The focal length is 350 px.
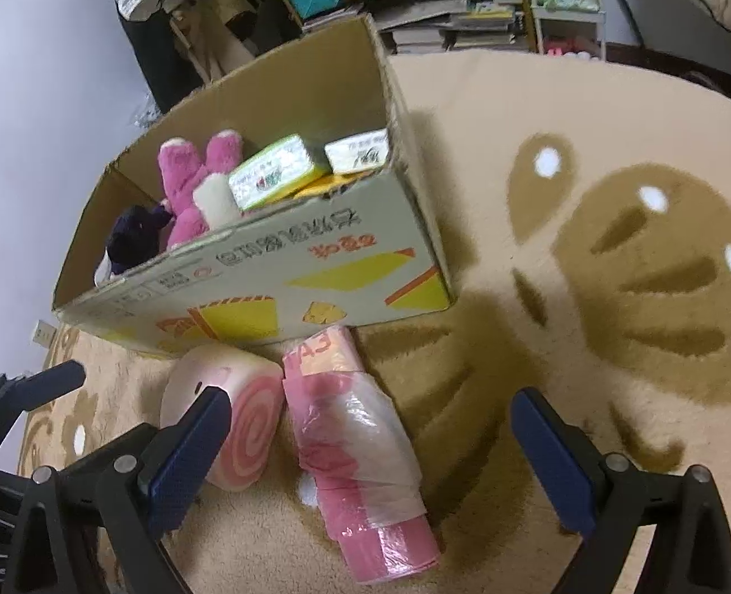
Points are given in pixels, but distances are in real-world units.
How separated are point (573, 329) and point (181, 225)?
23.7cm

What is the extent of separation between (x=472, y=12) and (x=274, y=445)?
105.8 centimetres

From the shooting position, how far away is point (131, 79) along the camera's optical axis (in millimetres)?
865

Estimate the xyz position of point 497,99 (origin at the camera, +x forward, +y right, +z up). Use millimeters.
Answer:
(246, 113, 170)

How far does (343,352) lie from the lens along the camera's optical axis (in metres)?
0.179

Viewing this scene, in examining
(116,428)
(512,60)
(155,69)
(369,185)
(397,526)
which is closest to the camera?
(369,185)

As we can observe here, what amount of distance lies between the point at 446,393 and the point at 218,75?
1213 millimetres

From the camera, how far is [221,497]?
18.4 centimetres

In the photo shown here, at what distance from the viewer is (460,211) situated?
20.8cm

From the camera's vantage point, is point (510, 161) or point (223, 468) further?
point (510, 161)

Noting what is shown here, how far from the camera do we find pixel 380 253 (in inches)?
4.94

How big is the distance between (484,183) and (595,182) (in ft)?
0.249

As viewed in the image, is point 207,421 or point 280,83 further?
point 280,83

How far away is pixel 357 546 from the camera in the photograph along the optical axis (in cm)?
13.1

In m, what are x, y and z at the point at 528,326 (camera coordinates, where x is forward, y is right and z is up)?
(0.162, 0.083, -0.015)

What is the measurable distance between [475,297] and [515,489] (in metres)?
0.103

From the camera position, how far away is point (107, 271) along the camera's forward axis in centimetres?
16.3

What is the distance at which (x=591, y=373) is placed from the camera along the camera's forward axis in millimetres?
138

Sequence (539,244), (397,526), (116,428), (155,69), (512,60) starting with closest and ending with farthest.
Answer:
(397,526), (539,244), (116,428), (512,60), (155,69)

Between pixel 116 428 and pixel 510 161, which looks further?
pixel 116 428

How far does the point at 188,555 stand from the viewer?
0.170 m

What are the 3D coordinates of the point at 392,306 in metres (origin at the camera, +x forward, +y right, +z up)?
(0.171, 0.013, -0.005)

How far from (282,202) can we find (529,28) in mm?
978
